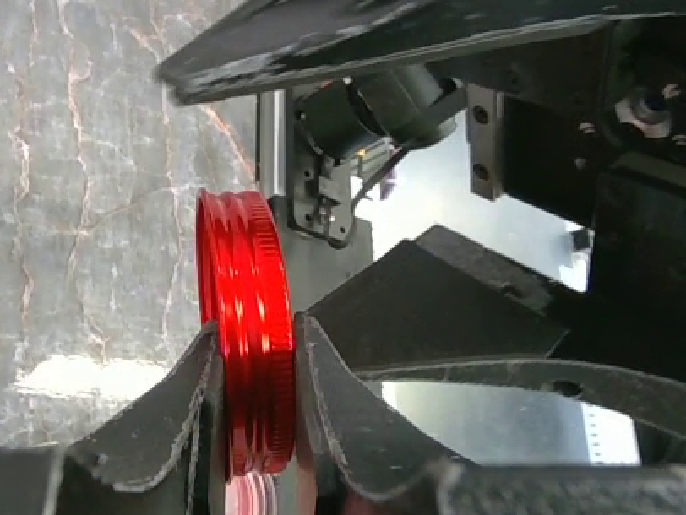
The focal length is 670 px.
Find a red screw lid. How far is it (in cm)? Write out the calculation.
Location: (242, 264)
Edges: (227, 194), (271, 471)
Apparent size = √((271 - 227)² + (471 - 194)²) = 280 px
Actual size ≈ 5.6 cm
Distance = focal length · actual size / apparent size = 670 · 5.6 / 280 = 13.4 cm
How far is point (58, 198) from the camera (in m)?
0.409
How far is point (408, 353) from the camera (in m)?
0.176
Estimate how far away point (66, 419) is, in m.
0.375
